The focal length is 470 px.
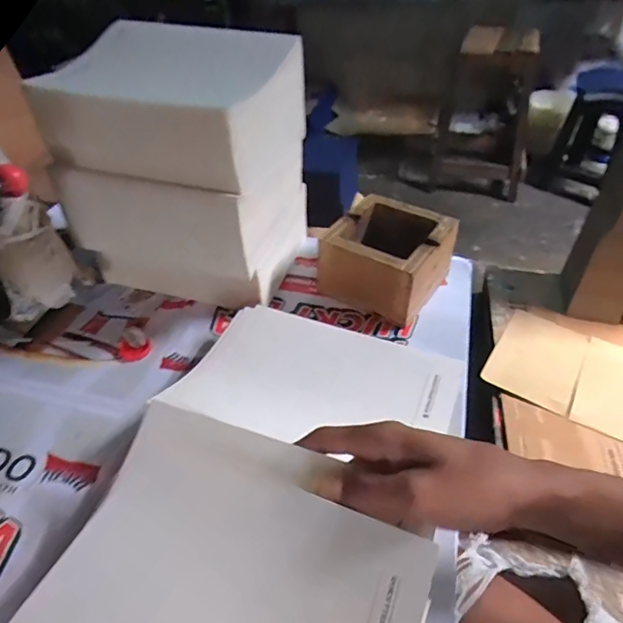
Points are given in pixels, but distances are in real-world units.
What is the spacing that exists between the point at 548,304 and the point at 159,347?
5.378ft

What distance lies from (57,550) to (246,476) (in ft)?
0.56

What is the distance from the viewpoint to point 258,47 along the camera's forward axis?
483 mm

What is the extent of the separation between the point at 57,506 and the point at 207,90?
462 mm

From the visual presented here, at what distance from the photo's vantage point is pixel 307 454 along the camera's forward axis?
308 millimetres

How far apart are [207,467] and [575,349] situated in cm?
131.4

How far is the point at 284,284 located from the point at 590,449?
37.63 inches

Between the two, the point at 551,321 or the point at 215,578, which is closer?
the point at 215,578

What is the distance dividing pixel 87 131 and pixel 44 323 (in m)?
0.24

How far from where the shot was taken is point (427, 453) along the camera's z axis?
274mm

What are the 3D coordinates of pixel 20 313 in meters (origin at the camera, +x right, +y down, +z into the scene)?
(-0.305, 0.002, 0.493)

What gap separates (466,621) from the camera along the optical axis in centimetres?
43.3

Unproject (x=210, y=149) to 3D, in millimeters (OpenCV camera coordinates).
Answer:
(-86, -138, 399)

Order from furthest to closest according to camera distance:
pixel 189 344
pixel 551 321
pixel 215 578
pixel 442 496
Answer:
pixel 551 321 → pixel 189 344 → pixel 215 578 → pixel 442 496

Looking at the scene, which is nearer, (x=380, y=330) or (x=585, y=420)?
(x=380, y=330)

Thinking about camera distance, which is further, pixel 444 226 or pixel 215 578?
pixel 444 226

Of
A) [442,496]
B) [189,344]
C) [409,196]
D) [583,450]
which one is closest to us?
[442,496]

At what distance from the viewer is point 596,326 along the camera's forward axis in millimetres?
1375

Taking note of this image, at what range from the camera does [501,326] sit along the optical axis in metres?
1.46

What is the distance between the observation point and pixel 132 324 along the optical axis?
53.3 cm

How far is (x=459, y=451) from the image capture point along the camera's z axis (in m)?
0.27

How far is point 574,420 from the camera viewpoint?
1162mm

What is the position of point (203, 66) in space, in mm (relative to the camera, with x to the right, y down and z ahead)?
(-123, -280, 538)
